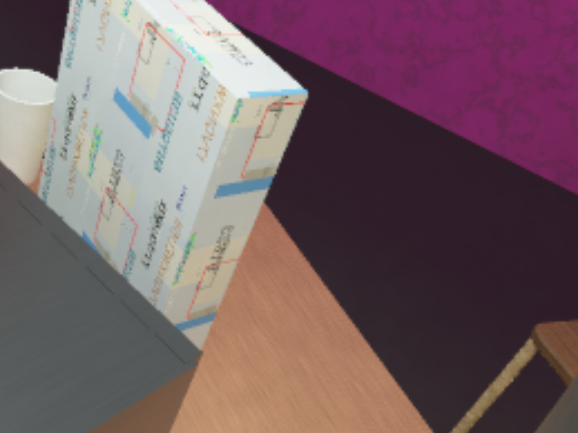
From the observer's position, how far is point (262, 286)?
2.502 feet

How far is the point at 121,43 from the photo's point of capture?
19.22 inches

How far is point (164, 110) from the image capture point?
465 millimetres

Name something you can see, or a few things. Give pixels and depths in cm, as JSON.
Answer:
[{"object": "box", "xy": [161, 132], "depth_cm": 47.1}, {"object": "cup", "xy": [21, 119], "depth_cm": 69.4}]

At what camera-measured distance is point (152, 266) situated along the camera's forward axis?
506mm

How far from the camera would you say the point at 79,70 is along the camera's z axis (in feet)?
1.759

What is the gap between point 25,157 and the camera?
2.385 ft

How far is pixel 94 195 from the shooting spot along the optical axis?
1.807ft

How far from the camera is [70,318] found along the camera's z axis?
331 mm
